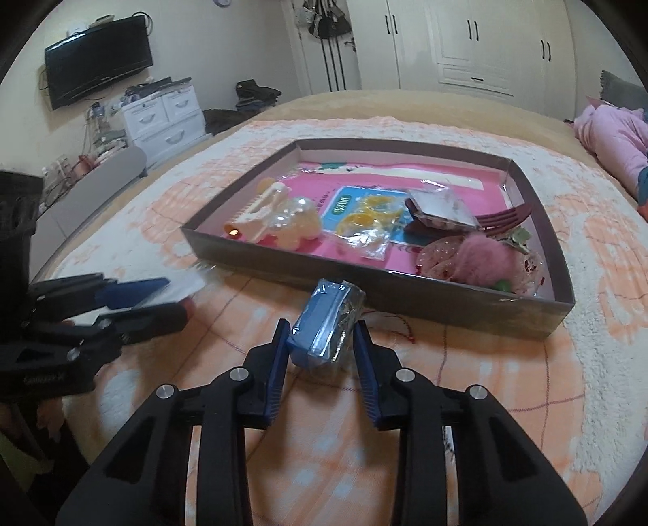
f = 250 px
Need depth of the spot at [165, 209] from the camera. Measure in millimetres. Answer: 328 mm
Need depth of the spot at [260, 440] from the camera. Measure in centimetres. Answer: 10.0 cm
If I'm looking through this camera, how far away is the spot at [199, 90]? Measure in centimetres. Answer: 150.2 cm
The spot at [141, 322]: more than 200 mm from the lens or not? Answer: nope
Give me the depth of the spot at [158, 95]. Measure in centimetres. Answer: 95.8 cm
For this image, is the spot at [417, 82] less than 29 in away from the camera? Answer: nope
